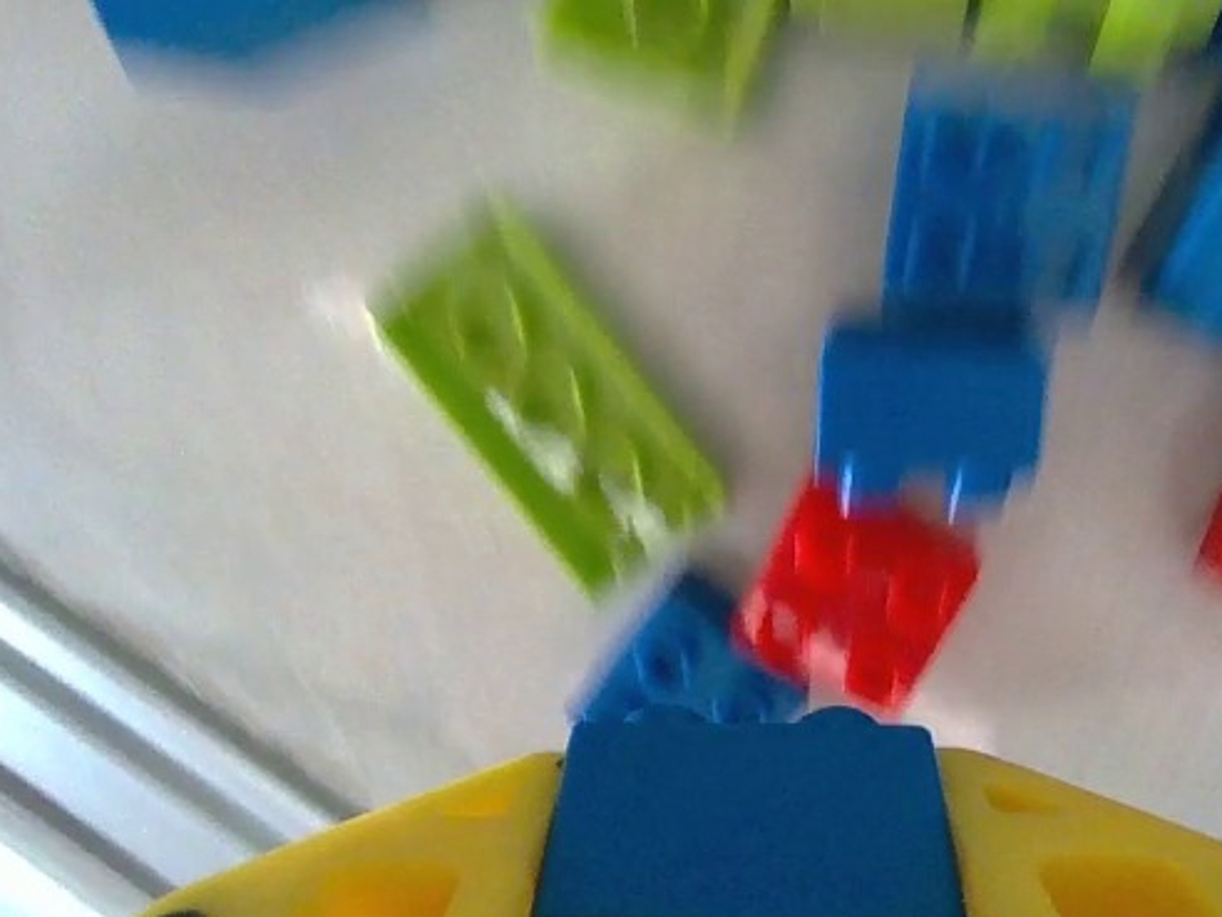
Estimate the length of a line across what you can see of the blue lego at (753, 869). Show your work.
True size ≈ 3.0 cm
Edge pixels: (540, 869), (957, 869)
Apparent size = 957 - 540 = 417 px
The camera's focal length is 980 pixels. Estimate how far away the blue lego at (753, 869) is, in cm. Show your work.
Depth = focal length * true size / apparent size = 980 * 3.0 / 417 = 7.1 cm
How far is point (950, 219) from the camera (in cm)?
14.1
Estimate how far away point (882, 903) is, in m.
0.07
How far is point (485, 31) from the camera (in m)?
0.17
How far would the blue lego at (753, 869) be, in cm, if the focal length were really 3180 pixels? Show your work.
Depth = focal length * true size / apparent size = 3180 * 3.0 / 417 = 22.9 cm
